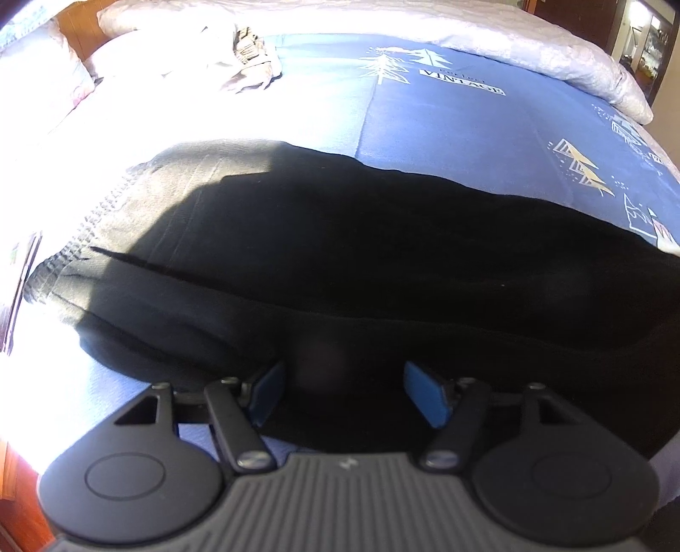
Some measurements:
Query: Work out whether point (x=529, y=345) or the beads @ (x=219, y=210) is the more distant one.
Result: I can't find the beads in this picture.
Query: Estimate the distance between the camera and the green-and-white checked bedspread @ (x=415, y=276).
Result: I don't see a green-and-white checked bedspread.
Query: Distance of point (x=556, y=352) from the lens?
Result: ~13.5 cm.
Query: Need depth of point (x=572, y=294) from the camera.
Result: ~15.6 cm.
